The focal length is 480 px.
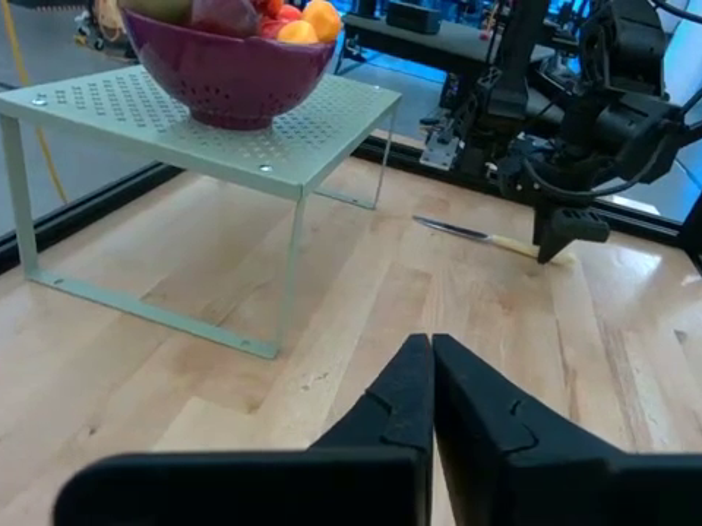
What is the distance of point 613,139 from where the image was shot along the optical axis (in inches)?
17.25

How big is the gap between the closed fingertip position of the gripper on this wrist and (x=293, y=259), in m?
0.239

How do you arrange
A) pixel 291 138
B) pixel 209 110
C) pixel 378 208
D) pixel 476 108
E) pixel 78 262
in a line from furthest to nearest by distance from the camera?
pixel 476 108 > pixel 378 208 > pixel 78 262 > pixel 291 138 > pixel 209 110

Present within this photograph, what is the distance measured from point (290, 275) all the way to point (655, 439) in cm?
32.5

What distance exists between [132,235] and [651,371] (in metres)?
0.532

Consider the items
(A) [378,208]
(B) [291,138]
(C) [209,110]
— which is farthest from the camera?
(A) [378,208]

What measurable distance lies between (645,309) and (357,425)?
0.589 m

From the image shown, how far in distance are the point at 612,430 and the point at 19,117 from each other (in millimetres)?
499

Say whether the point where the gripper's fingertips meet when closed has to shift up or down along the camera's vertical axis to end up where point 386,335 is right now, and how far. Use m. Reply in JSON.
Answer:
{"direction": "down", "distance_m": 0.045}

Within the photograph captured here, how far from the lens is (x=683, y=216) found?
2.435 feet

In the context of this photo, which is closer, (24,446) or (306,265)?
(24,446)

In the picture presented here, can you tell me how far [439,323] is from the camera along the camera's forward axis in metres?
0.453

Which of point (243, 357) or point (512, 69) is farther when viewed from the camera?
point (512, 69)

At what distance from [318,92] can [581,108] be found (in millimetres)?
276

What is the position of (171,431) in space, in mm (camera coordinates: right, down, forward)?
(-116, 110, 313)

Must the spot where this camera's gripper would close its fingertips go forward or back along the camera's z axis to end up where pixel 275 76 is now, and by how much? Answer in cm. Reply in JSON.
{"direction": "forward", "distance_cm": 20.7}

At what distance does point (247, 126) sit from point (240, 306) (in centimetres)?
15.7

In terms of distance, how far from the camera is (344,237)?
558 millimetres

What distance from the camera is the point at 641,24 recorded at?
44.9cm

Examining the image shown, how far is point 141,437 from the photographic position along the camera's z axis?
0.306 meters

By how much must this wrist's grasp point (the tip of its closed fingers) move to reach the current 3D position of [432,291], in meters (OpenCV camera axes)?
(0.069, 0.010, 0.388)

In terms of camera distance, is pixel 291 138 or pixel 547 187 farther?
pixel 547 187

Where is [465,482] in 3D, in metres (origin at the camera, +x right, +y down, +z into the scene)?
(0.018, 0.035, 0.074)

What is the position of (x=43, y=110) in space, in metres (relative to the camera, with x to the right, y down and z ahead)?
(-0.206, -0.103, 0.330)

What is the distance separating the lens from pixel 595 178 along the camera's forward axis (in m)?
0.500

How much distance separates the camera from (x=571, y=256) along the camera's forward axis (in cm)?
61.7

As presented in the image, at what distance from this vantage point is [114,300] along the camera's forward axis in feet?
1.327
